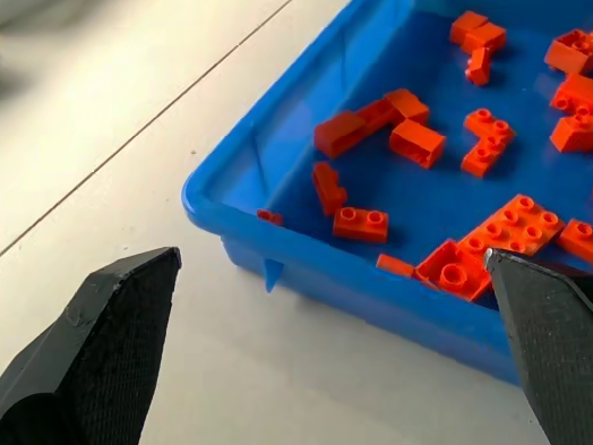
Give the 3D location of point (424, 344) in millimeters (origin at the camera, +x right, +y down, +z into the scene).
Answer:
(57, 55, 199)

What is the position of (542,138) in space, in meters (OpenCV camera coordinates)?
(0.157, -0.054, 0.285)

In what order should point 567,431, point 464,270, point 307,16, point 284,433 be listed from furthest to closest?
point 307,16
point 464,270
point 284,433
point 567,431

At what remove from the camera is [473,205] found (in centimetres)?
25.0

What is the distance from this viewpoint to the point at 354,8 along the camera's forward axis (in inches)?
11.14

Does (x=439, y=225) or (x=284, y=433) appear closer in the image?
(x=284, y=433)

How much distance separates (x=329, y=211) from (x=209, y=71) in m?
0.154

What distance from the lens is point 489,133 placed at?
0.913 ft

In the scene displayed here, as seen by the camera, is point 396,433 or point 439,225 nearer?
point 396,433

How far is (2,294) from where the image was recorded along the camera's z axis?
8.37 inches

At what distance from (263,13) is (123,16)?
4.73 inches

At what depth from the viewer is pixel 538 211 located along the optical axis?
9.19 inches

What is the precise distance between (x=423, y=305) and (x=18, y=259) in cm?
19.9

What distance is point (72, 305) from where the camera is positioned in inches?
2.66

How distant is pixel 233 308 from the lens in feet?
0.683

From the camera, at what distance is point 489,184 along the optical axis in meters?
0.261

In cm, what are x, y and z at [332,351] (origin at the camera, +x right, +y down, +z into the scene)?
(1.6, 5.7, 19.8)

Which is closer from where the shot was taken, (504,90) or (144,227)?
(144,227)

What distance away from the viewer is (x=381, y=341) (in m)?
0.202

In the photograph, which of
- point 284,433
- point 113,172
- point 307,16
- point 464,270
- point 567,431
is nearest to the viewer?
point 567,431

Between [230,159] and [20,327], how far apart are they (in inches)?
4.90

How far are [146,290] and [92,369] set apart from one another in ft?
0.065

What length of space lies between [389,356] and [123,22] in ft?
1.140
